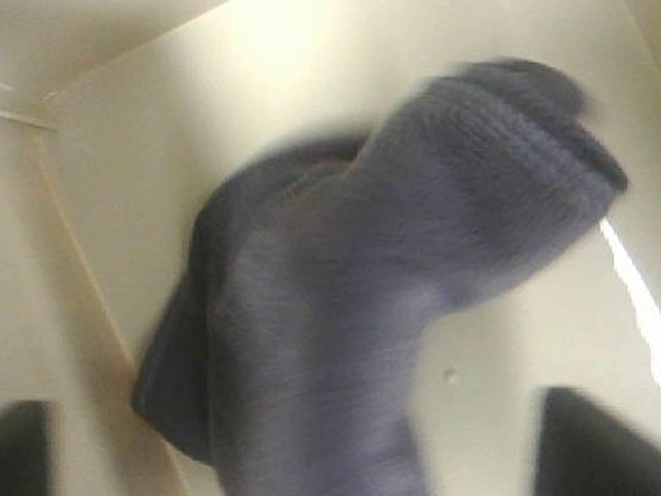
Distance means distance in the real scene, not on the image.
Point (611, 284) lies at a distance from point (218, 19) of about seventeen centimetres.
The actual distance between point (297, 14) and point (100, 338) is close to fourteen centimetres.
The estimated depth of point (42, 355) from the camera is thirty-one centimetres.
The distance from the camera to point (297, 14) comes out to thirty-one centimetres.
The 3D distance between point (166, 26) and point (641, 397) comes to twenty-two centimetres.
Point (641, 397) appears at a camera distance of thirty-one centimetres.
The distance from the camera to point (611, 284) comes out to thirty centimetres.
